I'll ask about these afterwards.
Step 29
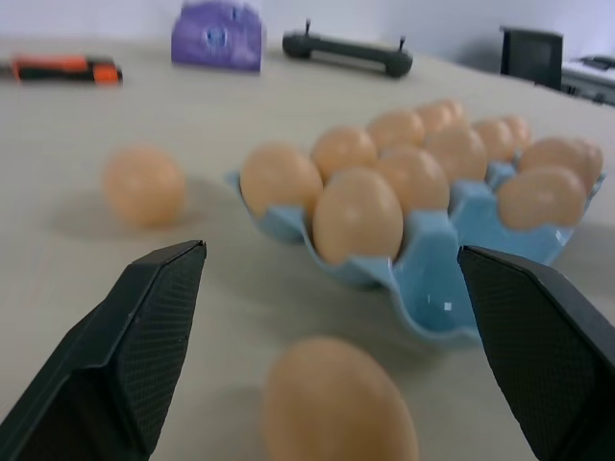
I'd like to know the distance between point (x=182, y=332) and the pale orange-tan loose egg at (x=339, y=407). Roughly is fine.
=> 5 centimeters
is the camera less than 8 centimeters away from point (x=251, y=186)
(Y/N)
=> N
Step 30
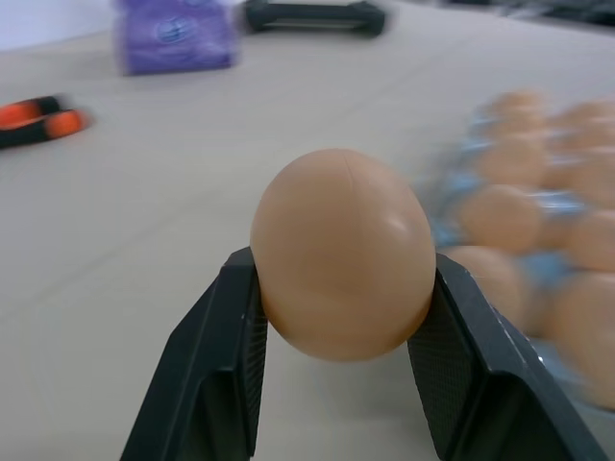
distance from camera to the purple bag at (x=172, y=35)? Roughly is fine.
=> 39 centimeters
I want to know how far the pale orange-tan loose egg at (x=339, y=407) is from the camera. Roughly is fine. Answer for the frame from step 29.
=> 10 centimeters
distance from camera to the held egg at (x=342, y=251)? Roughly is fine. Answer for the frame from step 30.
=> 7 centimeters
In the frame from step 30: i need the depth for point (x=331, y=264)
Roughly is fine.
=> 7 centimeters
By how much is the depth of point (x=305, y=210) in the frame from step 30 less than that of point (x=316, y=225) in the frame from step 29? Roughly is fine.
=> 11 centimeters
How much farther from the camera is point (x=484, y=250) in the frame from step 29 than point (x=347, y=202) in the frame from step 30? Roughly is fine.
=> 2 centimeters
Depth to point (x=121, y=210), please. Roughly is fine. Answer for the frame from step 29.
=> 19 centimeters
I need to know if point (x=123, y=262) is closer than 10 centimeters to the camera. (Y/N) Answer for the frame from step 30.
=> N
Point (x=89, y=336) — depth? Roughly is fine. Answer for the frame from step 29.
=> 6 centimeters
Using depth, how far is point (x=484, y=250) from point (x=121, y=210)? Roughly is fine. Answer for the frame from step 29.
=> 17 centimeters
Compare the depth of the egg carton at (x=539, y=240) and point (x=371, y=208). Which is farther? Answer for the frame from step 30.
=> the egg carton at (x=539, y=240)
